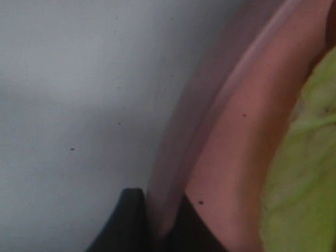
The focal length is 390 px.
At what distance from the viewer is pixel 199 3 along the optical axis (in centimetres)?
20.9

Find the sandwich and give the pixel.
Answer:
(318, 177)

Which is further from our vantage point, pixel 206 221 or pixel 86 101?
pixel 86 101

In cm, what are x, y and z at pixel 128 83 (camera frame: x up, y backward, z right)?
(2.2, -20.2, -2.1)

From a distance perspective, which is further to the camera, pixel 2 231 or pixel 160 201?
pixel 2 231

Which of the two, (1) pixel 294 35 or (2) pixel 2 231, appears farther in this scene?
(2) pixel 2 231

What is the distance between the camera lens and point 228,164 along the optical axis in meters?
0.125

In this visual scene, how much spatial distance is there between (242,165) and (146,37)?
9.8cm

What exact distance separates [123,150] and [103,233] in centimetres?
12.2

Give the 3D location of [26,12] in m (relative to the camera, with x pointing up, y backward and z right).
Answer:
(0.050, -0.170, -0.062)

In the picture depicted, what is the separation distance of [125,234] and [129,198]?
0.066ft

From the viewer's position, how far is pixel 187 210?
101 millimetres

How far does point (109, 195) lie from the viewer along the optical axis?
213mm

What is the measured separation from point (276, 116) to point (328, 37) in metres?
0.028

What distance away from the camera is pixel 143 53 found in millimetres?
201

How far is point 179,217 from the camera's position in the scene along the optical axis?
9.7 centimetres

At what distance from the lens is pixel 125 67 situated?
0.198 metres

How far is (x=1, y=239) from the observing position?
0.191m
